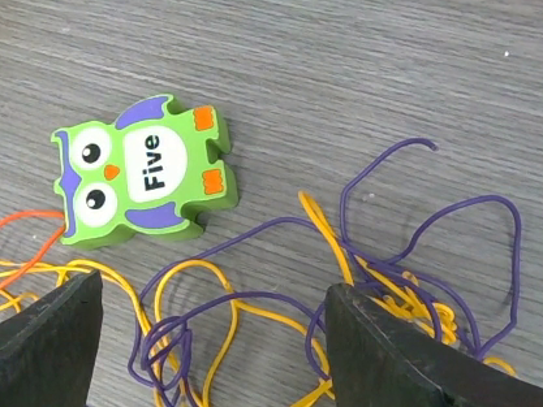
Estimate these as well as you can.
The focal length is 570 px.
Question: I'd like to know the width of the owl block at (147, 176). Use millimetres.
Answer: That'd be about 66 millimetres.

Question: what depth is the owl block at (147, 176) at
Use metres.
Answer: 0.213 metres.

